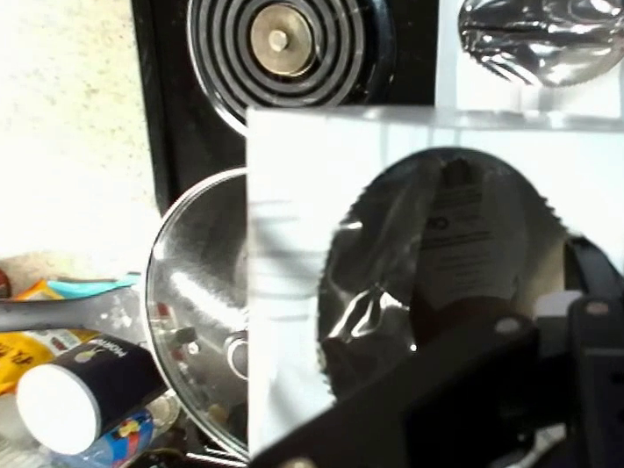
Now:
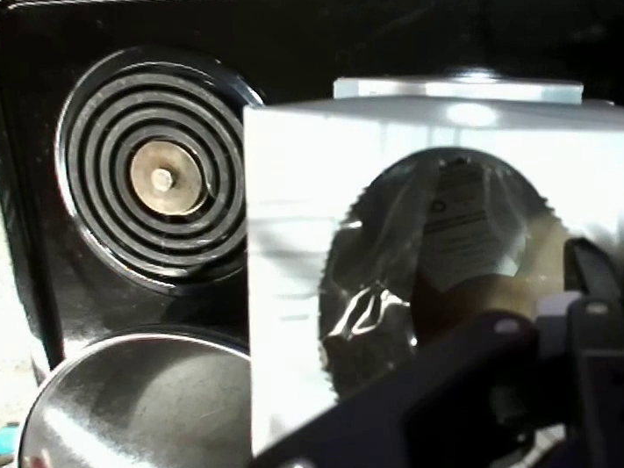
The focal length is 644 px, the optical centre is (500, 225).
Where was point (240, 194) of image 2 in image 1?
[344, 56]
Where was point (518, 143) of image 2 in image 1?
moved
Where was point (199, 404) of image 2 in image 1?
hidden
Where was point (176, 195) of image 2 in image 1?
[289, 56]
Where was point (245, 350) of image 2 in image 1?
hidden
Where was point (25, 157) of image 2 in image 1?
[162, 20]
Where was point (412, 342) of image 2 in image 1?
moved
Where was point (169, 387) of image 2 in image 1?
hidden
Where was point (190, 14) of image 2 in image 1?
out of view
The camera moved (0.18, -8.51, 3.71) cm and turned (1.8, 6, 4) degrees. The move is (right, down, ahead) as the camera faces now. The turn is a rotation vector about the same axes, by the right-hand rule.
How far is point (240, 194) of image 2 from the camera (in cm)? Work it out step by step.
Same point in image 1: (344, 56)
Lens distortion: small
Corrected for the turn = (344, 56) rotated by (-1.8, -6, -4) degrees = (261, 86)
Shift in y = 86 - 194 = -108 px
Pixels from centre = 86 - 225 = -139 px
Depth = (focal length * move down - pixels from centre * move ahead) / shift = (644 * (-8.51) - (-139) * 3.71) / (-108) = (-5480.44 - (-515.69)) / (-108) = -4964.75 / (-108) = 46.0 cm
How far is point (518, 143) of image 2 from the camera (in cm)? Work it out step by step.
Same point in image 1: it moved, so can't triangulate
Depth by eye ~ 16.1 cm
